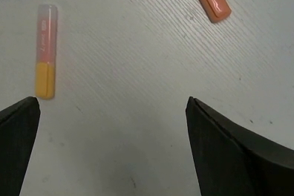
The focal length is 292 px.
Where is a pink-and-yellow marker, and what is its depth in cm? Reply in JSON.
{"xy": [45, 60], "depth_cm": 36.1}
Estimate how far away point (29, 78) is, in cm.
37.8
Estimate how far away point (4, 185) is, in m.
0.107
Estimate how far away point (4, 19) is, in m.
0.379
